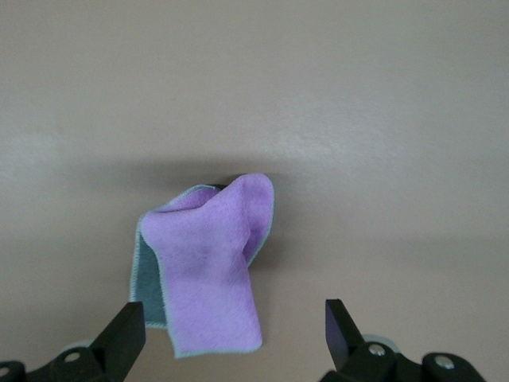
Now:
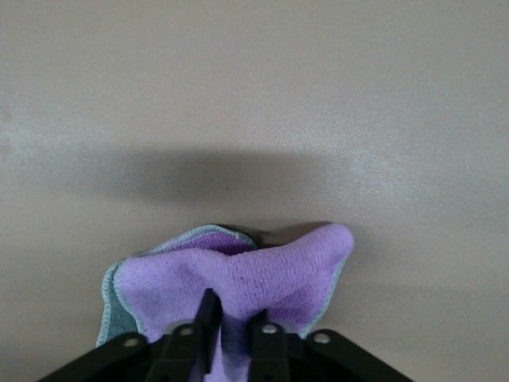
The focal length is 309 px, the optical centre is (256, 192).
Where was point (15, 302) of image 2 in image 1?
[77, 248]
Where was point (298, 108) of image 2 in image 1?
[244, 109]
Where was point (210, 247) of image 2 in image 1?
[199, 196]
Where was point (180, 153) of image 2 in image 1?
[175, 143]
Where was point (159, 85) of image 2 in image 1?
[158, 102]
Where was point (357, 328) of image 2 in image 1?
[292, 238]
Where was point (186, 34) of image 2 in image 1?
[172, 70]
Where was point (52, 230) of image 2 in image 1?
[98, 199]
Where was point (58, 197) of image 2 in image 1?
[100, 178]
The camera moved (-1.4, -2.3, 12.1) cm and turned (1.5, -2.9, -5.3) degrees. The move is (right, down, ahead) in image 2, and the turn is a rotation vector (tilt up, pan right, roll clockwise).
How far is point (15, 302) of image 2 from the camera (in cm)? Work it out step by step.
Same point in image 1: (77, 248)
Lens distortion: small
With the camera's turn undone = (77, 248) rotated by (-1.5, 2.9, 5.3) degrees = (92, 239)
Shift in x = 92 - 15 = 77 px
Pixels from centre = 92 - 256 = -164 px
Depth = (focal length × move right - pixels from centre × move ahead) / shift = (309 × (-1.4) - (-164) × 12.1) / 77 = (-432.6 - (-1984.4)) / 77 = 1551.8 / 77 = 20.2 cm
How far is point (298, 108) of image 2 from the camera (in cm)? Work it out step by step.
Same point in image 1: (244, 109)
Lens distortion: small
With the camera's turn undone = (244, 109) rotated by (-1.5, 2.9, 5.3) degrees = (267, 118)
Shift in x = 267 - 298 = -31 px
Pixels from centre = 267 - 256 = 11 px
Depth = (focal length × move right - pixels from centre × move ahead) / shift = (309 × (-1.4) - 11 × 12.1) / (-31) = (-432.6 - 133.1) / (-31) = -565.7 / (-31) = 18.2 cm
